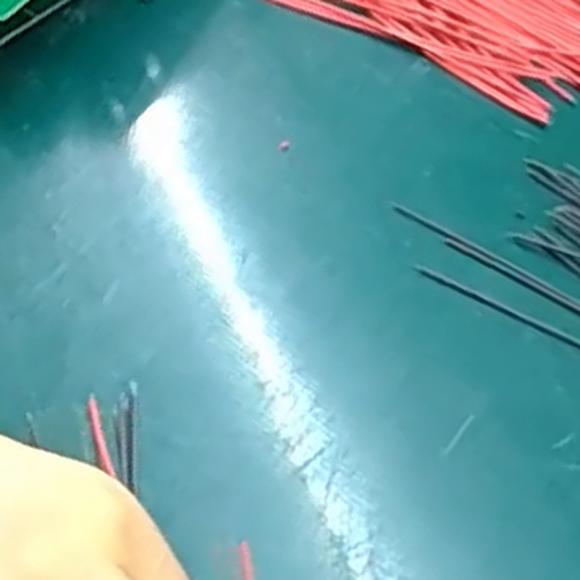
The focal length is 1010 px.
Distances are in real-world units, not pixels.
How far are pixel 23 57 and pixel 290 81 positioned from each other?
0.10 meters

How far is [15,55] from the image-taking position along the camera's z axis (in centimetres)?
35.3

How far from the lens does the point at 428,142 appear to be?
0.32 metres

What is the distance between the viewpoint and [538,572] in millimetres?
242

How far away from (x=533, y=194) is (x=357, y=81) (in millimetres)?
75

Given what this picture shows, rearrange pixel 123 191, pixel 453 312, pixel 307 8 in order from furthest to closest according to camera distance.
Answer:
pixel 307 8 > pixel 123 191 > pixel 453 312

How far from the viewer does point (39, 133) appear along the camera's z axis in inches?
12.93

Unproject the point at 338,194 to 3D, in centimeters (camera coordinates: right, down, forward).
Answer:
(1.5, -3.0, 30.9)

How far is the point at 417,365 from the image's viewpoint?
0.28m

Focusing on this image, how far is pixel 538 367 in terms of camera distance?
0.27 m

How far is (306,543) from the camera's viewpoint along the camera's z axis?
0.26 meters

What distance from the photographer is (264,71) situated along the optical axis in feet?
1.14

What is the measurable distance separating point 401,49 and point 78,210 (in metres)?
0.13

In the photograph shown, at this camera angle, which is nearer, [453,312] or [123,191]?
[453,312]

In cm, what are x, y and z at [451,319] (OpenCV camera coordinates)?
(4.5, 0.8, 28.2)

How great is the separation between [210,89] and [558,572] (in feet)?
0.63

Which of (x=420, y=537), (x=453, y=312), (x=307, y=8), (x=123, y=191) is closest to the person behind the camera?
(x=420, y=537)

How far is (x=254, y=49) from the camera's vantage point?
1.154 feet

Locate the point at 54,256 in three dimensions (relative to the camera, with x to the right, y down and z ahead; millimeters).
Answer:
(-69, -11, 299)

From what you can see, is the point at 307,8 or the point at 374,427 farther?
the point at 307,8

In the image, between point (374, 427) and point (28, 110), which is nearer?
point (374, 427)

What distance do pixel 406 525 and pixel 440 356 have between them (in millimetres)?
46

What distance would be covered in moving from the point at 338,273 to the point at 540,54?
113 mm
